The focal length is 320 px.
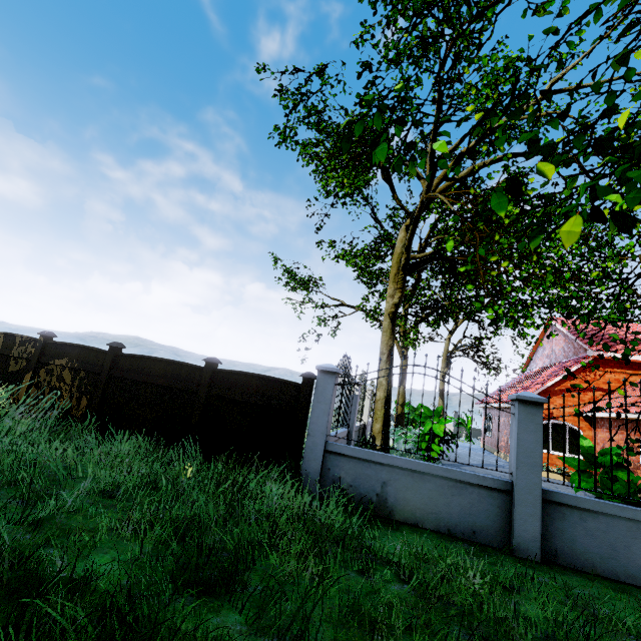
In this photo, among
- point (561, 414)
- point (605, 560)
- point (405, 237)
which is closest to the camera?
point (605, 560)

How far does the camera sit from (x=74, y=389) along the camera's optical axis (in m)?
7.43

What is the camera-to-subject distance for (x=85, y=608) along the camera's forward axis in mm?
2186

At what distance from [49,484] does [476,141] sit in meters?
14.1

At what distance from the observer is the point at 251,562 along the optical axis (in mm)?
3246

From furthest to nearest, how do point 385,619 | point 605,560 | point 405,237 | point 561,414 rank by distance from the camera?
point 561,414
point 405,237
point 605,560
point 385,619

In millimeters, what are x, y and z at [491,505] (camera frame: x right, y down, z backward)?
(2608, 2822, -4895)

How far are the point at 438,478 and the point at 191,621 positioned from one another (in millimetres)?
4009

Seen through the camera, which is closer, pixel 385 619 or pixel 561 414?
pixel 385 619

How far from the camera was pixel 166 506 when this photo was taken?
151 inches

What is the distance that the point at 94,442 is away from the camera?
6113mm

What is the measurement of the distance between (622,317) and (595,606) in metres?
3.18

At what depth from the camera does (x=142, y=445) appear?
20.4 ft

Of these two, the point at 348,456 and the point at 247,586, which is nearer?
the point at 247,586

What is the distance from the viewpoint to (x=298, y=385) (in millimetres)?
6094

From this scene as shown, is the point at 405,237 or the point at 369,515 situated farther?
the point at 405,237

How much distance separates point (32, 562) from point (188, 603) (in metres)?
1.22

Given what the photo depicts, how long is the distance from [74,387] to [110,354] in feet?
3.96

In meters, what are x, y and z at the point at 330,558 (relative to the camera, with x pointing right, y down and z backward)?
(0.10, 2.61, -3.52)

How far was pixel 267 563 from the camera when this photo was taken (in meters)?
3.28

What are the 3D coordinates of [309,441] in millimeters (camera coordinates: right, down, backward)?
(-189, 2167, -5754)

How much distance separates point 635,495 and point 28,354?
12610 millimetres

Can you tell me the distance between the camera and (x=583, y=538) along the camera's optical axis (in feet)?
14.9
